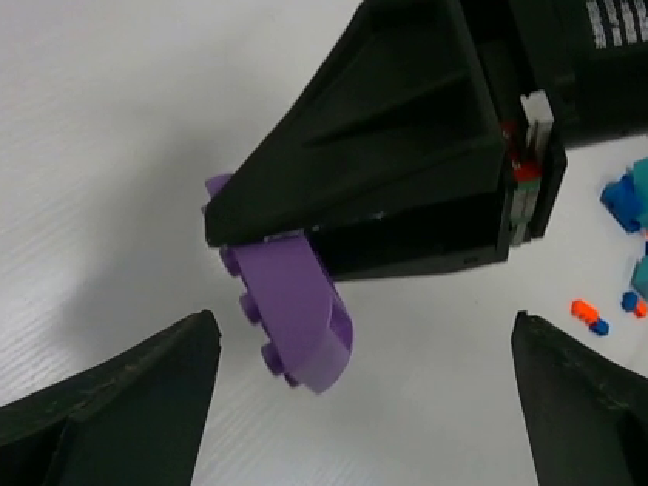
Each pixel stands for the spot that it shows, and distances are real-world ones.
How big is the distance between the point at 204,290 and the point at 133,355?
0.703 feet

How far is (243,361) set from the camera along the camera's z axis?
0.330m

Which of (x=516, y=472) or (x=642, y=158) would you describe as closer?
(x=516, y=472)

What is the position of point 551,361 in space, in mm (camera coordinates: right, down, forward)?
(43, 22, 109)

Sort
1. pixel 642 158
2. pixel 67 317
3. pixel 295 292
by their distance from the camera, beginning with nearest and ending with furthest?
pixel 295 292 → pixel 67 317 → pixel 642 158

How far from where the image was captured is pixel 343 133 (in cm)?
16.3

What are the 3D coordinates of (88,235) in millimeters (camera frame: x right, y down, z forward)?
(-114, -4, 308)

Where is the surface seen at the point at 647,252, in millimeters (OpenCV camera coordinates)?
(303, 8, 537)

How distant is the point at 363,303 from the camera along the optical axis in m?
0.375

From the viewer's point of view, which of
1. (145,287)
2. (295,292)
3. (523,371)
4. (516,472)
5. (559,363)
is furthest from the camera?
(516,472)

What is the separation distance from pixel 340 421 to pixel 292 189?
22.1 centimetres

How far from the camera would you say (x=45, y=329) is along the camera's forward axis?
0.951ft

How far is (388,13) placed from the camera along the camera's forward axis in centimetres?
17.1

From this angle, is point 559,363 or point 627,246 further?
point 627,246

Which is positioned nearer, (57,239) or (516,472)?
(57,239)

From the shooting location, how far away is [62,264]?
11.80 inches

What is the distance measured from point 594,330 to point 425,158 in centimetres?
39.2

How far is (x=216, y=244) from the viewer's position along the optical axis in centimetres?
16.4

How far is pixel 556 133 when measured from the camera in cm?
14.7

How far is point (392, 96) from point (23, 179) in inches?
8.23

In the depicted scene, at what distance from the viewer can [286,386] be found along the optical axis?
0.338 meters

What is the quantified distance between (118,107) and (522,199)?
23.9cm

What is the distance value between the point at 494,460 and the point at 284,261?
30.0cm
